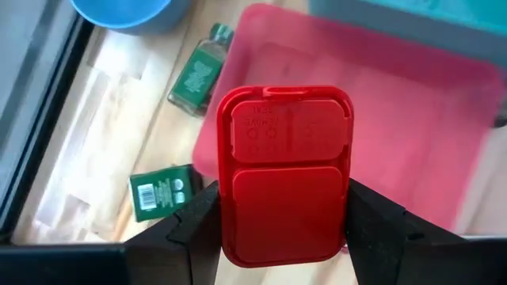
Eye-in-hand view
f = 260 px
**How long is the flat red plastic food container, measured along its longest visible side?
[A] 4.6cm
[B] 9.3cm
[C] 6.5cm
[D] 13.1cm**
[C] 6.5cm

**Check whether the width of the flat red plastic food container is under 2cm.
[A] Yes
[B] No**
[B] No

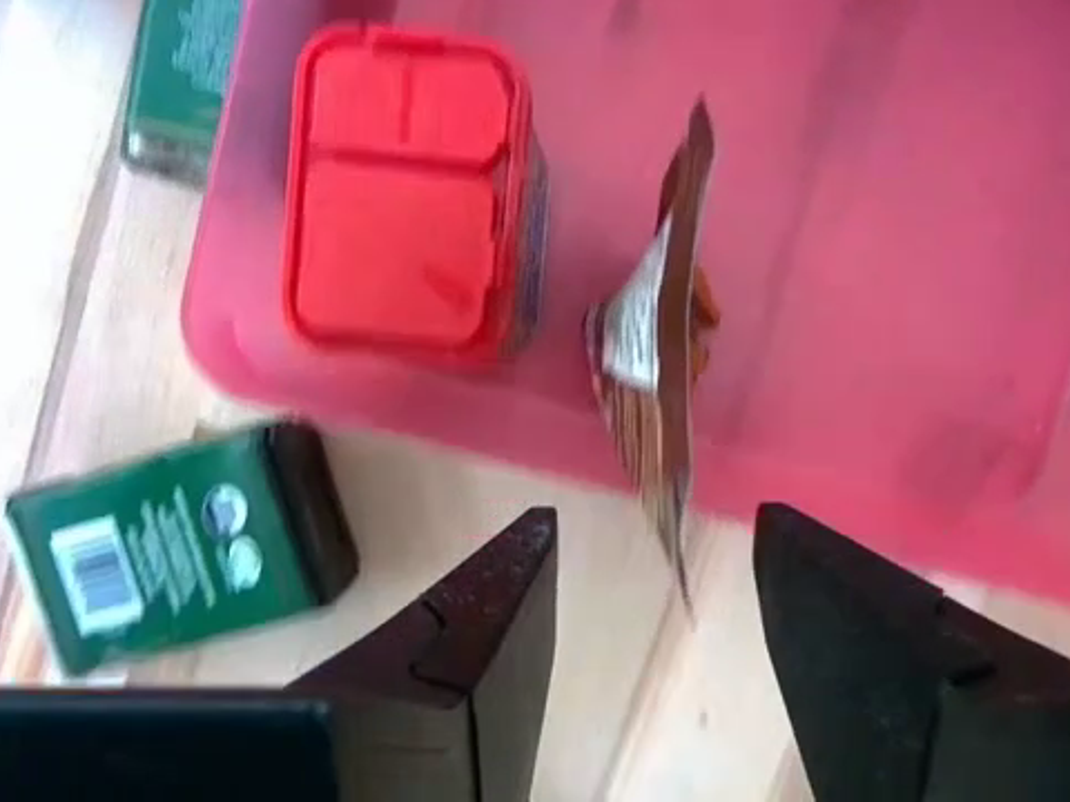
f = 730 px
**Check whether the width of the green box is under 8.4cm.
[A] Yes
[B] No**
[A] Yes

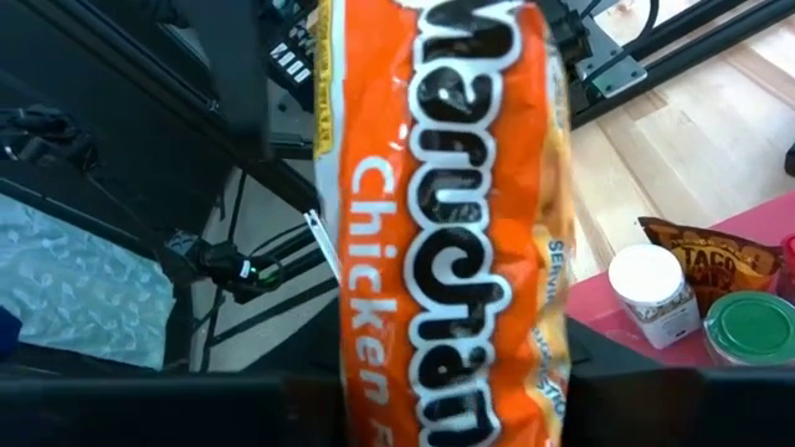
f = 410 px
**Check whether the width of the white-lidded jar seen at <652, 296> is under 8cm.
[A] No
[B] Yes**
[B] Yes

